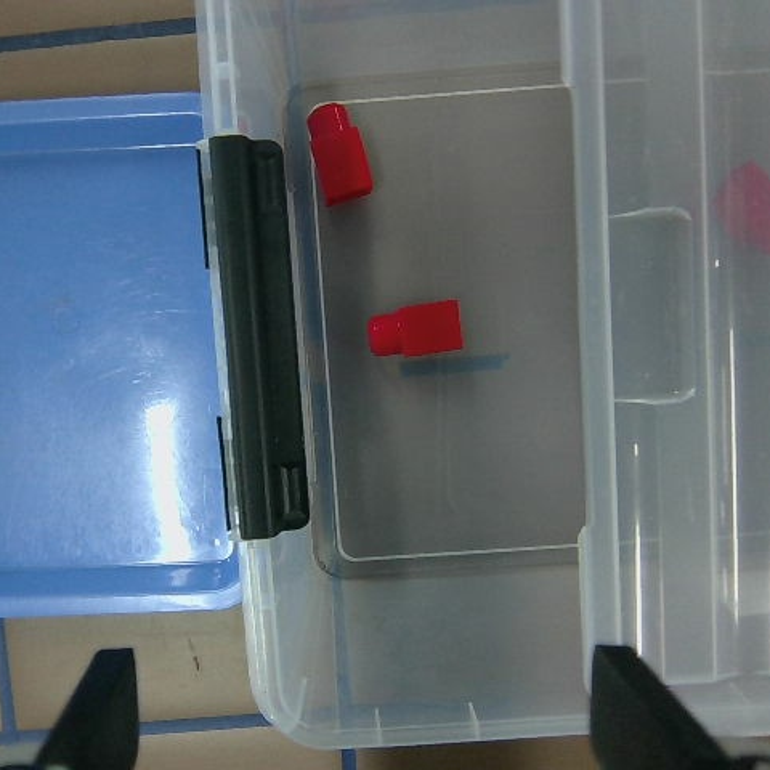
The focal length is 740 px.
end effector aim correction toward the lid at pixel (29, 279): Left: 8 in and up: 4 in.
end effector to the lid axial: 14 in.
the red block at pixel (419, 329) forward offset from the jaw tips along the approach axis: 12 in.
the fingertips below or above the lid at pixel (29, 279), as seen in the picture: Below.
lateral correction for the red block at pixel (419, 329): Right: 2 in.
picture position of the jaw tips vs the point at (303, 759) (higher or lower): Higher.
